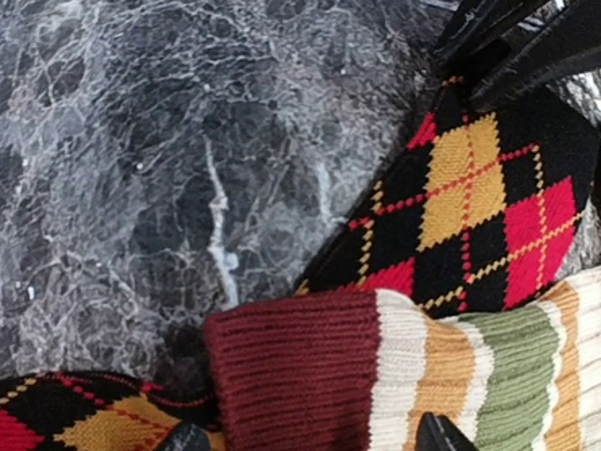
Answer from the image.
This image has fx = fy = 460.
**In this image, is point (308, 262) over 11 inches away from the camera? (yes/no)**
no

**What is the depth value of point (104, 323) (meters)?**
The camera is 0.123 meters from point (104, 323).

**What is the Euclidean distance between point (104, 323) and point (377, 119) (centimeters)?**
Around 10.6 centimeters.

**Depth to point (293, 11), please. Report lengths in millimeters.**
151 millimeters from the camera.

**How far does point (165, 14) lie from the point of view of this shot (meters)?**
It's 0.142 meters away.

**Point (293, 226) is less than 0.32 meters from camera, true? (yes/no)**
yes

